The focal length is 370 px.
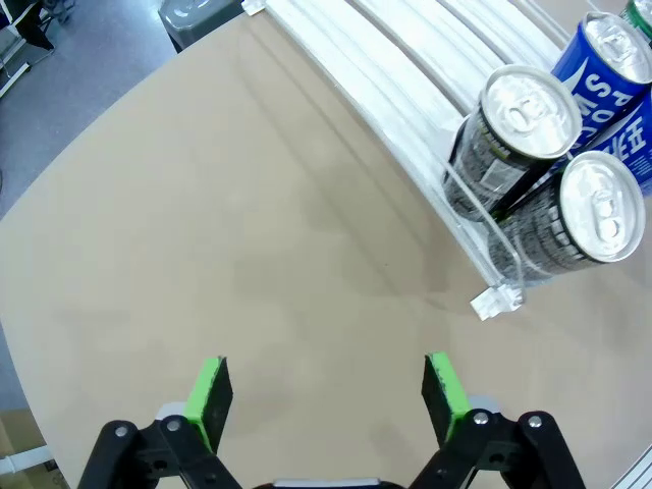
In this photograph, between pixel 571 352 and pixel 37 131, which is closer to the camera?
pixel 571 352

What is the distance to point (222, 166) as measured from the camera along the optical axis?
0.30 metres

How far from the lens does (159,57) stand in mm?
1451

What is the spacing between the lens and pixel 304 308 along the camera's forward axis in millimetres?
267

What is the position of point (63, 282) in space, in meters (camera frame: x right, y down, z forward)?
(-0.262, 0.035, 0.298)

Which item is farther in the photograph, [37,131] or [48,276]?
[37,131]

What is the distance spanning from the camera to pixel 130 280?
28.8 cm

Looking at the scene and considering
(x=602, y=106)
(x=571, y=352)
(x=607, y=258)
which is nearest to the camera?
(x=607, y=258)

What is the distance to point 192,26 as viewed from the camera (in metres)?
0.94

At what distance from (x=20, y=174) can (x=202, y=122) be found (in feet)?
6.23

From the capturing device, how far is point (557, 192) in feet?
0.46

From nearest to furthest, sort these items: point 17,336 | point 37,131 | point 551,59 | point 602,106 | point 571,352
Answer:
point 602,106
point 571,352
point 551,59
point 17,336
point 37,131

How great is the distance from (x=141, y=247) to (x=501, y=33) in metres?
0.39

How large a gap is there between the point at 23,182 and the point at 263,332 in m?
1.95

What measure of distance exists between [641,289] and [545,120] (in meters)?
0.22

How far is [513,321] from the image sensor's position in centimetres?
24.7

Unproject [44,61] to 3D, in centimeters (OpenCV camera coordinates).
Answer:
(-178.6, -117.3, 159.4)

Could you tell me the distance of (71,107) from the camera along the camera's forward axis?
1.47m

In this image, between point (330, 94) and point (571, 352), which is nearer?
point (571, 352)

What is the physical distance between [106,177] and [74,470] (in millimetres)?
305

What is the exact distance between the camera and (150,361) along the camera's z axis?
274 mm

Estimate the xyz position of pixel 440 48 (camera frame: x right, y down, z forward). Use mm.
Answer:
(101, -179, 286)

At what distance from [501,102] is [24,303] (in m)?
0.46
